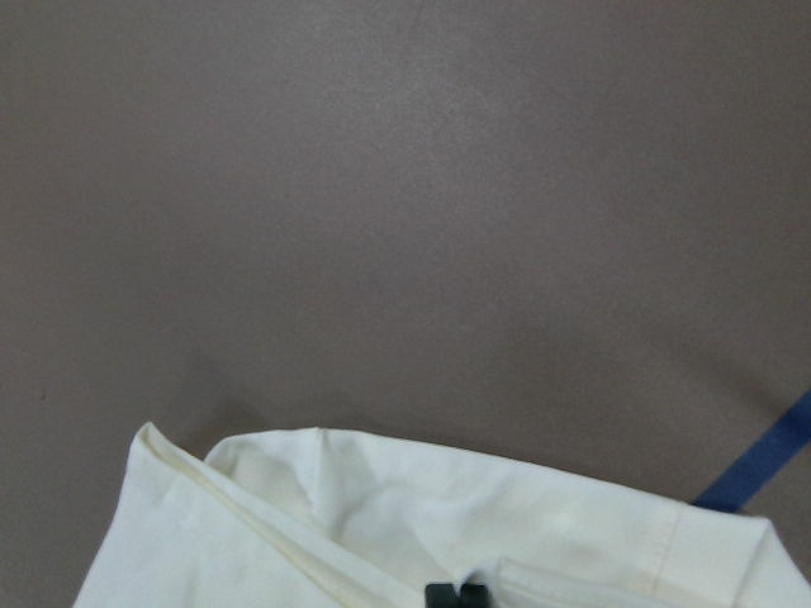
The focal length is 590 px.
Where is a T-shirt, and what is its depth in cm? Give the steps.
Pixel: (313, 518)
Opposite edges: (115, 515), (731, 515)
Apparent span = 731 − 115 = 616 px
Actual span ≈ 19.8 cm
Depth = focal length × actual span / apparent span = 590 × 19.8 / 616 = 19.0 cm
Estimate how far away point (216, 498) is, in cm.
19.6
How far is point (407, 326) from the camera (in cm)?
19.9
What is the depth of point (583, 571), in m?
0.17
